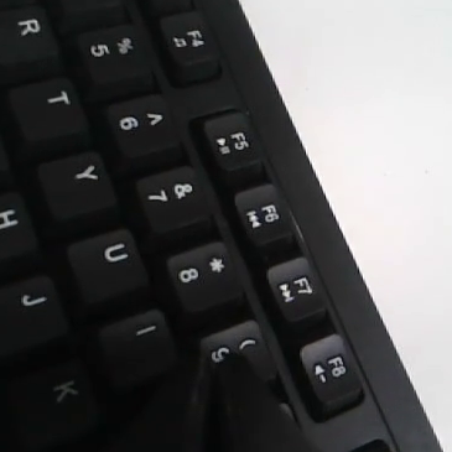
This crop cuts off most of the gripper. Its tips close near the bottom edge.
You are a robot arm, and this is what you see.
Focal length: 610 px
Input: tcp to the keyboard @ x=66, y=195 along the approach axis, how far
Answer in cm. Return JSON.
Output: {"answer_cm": 2.8}
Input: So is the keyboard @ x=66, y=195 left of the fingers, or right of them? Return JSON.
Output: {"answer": "left"}
